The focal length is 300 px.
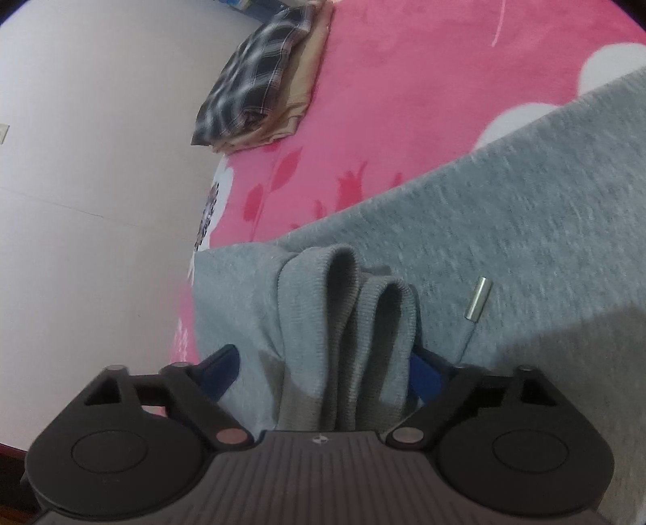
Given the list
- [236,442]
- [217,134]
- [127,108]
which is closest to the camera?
[236,442]

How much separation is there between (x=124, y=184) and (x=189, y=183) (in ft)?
0.923

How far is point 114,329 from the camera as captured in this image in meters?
1.043

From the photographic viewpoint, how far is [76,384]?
3.122 feet

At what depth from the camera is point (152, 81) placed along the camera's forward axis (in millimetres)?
909

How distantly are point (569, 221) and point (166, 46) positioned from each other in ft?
4.796

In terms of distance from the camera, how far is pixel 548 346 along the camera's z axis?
3.44 inches

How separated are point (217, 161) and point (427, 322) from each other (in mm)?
1259

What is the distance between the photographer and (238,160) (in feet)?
1.425

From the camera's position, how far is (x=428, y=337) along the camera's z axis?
12.6 cm

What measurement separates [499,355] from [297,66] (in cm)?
36.1

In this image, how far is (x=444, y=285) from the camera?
5.17 inches

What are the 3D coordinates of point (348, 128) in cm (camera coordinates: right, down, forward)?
(2.3, -12.7, 23.7)

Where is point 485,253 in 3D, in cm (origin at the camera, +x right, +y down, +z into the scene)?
(7.0, -1.0, 11.6)

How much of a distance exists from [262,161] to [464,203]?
29.9cm

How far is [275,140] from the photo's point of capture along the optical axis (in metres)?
0.350

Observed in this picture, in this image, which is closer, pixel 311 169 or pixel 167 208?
pixel 311 169

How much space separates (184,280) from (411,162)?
120.7cm

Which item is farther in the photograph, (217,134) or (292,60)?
(217,134)

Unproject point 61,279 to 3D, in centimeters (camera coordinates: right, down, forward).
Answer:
(-103.1, 1.3, 86.8)

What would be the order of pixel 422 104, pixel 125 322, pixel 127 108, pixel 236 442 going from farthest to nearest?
pixel 125 322 → pixel 127 108 → pixel 422 104 → pixel 236 442

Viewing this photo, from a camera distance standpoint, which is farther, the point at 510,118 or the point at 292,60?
the point at 292,60

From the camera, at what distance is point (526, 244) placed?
3.99 inches
